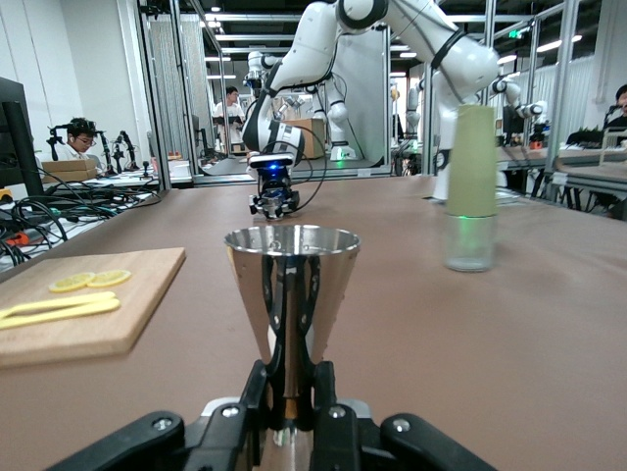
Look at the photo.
**Question:** Work out how far the jigger located at 291,295 is from the camera's viewpoint. (in m) Format: JSON
**Answer:** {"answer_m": 0.108}

**Question:** How far is pixel 59,346 from where the picture was taken? (in m) Format: JSON
**Answer:** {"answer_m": 0.370}

**Question:** Measure pixel 59,346 to the jigger located at 291,295, straight line. (in m) Format: JSON
**Answer:** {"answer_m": 0.370}

**Question:** Estimate the camera's range to pixel 107,244. (in m) Format: JSON
**Answer:** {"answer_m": 0.805}

**Question:** Please report the distance between the lens and pixel 155,331. (in m) Format: JSON
**Answer:** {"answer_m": 0.424}

**Question:** Tell me how far into the scene pixel 203,195 sits, measured from the camera. (in m) Format: JSON
**Answer:** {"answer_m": 1.470}

**Question:** What's the depth of pixel 52,224 in this frame? (in m) Format: JSON
**Answer:** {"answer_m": 0.966}

